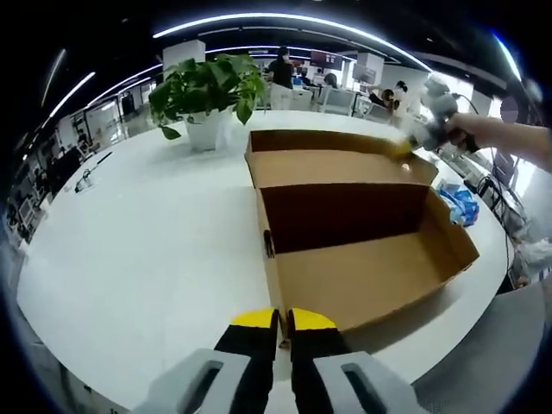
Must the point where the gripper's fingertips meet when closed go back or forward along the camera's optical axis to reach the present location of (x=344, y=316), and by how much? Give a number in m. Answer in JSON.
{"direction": "forward", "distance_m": 0.055}

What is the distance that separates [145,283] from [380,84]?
267.26 inches

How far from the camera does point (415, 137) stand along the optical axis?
0.234 m

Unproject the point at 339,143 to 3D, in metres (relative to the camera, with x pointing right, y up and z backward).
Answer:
(0.107, 0.159, -0.319)

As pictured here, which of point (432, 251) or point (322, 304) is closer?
point (322, 304)

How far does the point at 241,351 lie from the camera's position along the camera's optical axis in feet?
0.204

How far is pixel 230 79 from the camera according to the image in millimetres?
318

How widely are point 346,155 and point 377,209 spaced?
12.8 centimetres

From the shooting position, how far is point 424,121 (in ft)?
9.774

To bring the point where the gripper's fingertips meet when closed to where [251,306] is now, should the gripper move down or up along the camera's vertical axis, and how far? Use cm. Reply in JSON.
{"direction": "down", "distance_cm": 4.4}

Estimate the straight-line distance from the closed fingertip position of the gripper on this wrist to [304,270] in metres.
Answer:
0.104

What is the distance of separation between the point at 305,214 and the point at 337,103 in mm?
2785

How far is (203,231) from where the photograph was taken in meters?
0.267

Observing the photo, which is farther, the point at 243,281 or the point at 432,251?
the point at 432,251

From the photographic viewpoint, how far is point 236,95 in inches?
14.50

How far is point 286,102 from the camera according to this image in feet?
7.616

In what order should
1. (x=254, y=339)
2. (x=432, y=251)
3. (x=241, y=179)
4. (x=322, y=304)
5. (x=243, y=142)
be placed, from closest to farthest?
1. (x=254, y=339)
2. (x=322, y=304)
3. (x=432, y=251)
4. (x=241, y=179)
5. (x=243, y=142)

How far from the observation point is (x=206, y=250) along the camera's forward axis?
0.243m

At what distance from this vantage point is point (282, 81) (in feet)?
6.687

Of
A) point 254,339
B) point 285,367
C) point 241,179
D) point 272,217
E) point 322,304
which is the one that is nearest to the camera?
point 254,339

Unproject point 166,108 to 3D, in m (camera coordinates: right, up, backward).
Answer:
(-0.301, 0.299, -0.319)

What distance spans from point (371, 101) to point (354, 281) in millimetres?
3053

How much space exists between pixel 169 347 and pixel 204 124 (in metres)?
0.496

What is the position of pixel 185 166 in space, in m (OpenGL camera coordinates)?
(-0.259, 0.153, -0.410)

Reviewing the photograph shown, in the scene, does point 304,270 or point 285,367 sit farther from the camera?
point 304,270

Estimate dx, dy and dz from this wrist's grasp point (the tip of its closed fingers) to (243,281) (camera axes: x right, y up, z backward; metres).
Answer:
(-0.049, -0.020, -0.092)

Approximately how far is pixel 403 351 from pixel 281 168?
11.85 inches
